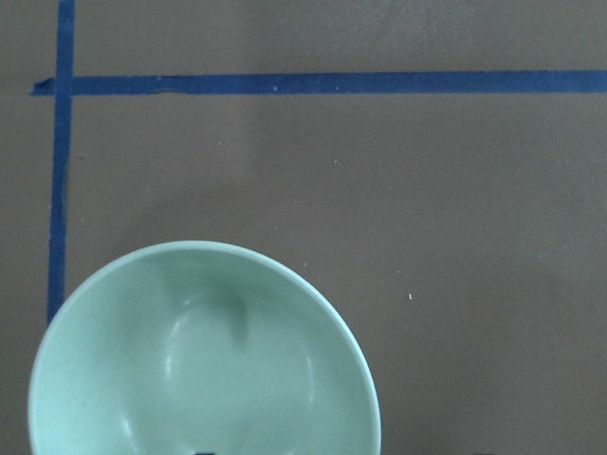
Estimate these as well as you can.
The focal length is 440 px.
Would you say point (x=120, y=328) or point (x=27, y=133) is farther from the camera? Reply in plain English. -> I think point (x=27, y=133).
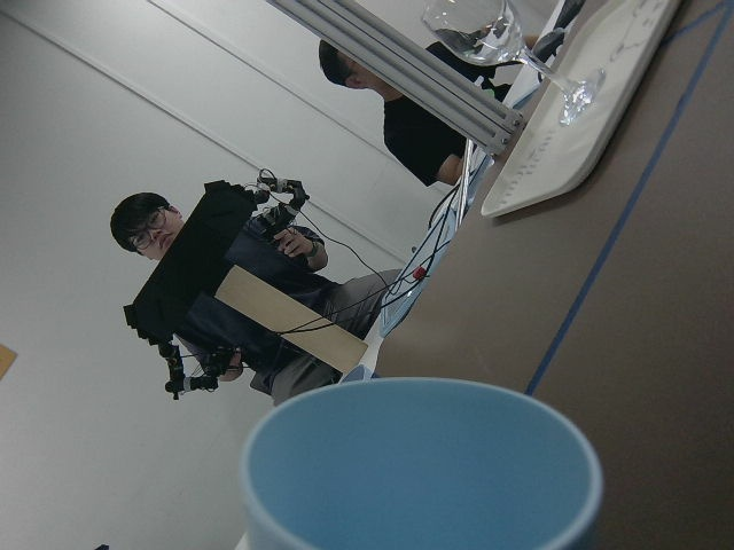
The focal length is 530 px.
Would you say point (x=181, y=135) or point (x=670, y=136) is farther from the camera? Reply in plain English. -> I think point (x=181, y=135).
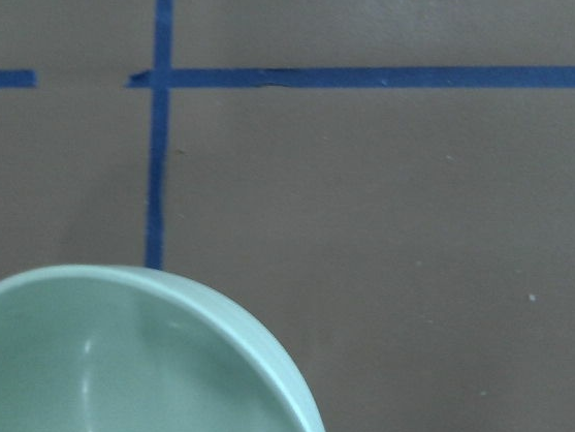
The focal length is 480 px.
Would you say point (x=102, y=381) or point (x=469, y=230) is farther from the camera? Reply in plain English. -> I think point (x=469, y=230).
